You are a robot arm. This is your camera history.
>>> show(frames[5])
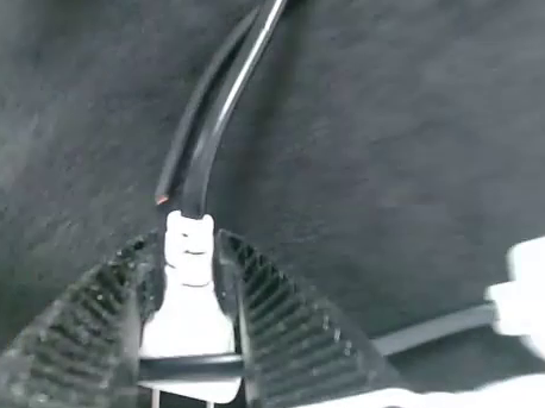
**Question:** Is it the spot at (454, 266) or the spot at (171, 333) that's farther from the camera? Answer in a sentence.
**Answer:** The spot at (454, 266) sits farther back.

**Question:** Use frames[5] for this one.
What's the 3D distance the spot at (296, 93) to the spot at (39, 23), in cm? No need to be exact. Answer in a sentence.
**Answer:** It's about 7 cm.

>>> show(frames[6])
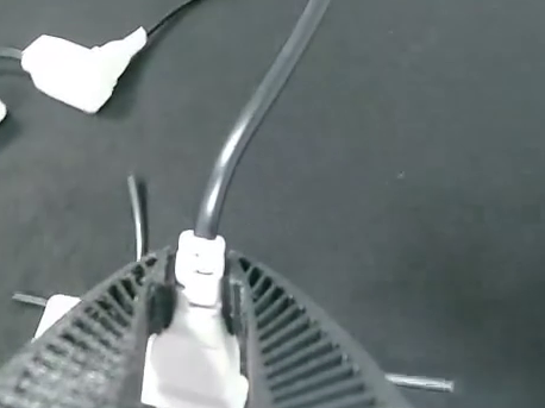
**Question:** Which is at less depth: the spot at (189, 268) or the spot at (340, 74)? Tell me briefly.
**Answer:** Should be the spot at (189, 268).

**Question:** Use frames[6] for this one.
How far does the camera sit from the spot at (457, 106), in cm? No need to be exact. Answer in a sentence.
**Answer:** It's 29 cm away.

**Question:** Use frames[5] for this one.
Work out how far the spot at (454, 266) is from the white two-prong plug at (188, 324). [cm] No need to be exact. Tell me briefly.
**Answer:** Best guess: 7 cm.

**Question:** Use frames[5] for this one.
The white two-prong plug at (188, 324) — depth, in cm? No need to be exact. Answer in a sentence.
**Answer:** The camera is 12 cm from the white two-prong plug at (188, 324).

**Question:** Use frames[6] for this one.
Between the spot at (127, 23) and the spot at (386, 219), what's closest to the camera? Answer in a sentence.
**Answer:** The spot at (386, 219) is nearer.

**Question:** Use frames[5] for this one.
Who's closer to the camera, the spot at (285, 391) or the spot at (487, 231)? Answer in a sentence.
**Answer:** The closer one is the spot at (285, 391).

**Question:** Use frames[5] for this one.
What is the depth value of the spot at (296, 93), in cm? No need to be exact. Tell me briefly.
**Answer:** Depth: 14 cm.

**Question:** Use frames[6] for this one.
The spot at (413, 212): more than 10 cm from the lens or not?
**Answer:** yes

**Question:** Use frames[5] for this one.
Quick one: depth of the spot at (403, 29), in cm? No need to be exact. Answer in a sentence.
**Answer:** The depth is 14 cm.

